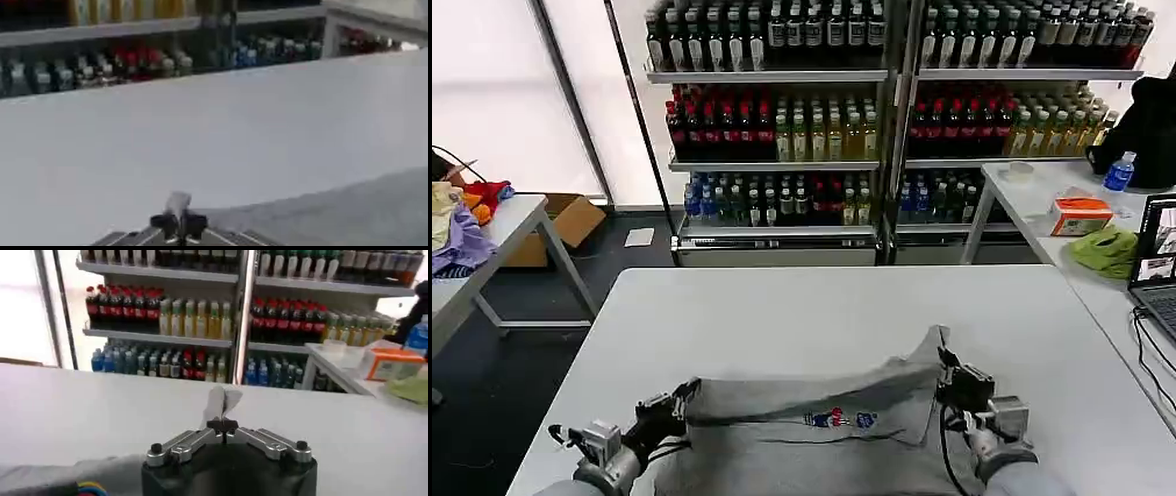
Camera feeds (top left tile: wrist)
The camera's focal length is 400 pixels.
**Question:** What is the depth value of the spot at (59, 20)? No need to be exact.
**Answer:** 121 cm.

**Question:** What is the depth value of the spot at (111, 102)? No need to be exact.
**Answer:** 52 cm.

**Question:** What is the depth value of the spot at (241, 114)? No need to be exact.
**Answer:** 51 cm.

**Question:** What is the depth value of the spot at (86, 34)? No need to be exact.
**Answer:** 121 cm.

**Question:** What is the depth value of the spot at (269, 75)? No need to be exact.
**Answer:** 64 cm.

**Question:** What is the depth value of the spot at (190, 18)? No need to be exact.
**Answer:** 136 cm.

